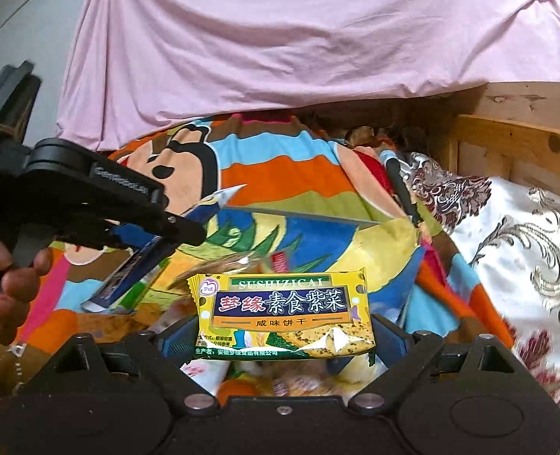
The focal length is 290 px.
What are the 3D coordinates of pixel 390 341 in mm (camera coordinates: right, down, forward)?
(44, 45, 104)

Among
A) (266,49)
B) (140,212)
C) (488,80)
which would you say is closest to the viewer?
(140,212)

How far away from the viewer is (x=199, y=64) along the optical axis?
24.14 inches

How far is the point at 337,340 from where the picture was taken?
0.118 metres

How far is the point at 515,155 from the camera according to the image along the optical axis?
0.986 feet

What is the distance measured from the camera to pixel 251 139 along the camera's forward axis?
523 mm

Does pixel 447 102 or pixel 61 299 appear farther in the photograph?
pixel 447 102

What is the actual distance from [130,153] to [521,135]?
2.422 ft

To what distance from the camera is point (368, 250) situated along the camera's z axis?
307 mm

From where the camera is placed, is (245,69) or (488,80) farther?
(245,69)

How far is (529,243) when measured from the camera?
0.610 ft

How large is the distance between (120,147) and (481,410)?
851 millimetres

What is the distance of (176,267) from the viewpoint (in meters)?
0.374

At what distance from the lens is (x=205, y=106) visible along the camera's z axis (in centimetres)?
60.3

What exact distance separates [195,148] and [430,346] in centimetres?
54.9

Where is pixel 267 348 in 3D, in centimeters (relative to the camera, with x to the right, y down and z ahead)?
(-0.5, 5.2, 11.7)

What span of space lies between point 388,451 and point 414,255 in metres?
0.237

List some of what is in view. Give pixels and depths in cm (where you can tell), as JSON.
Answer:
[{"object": "sachet", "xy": [126, 279]}, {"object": "yellow seaweed-cracker packet", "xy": [283, 314], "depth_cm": 12.7}]
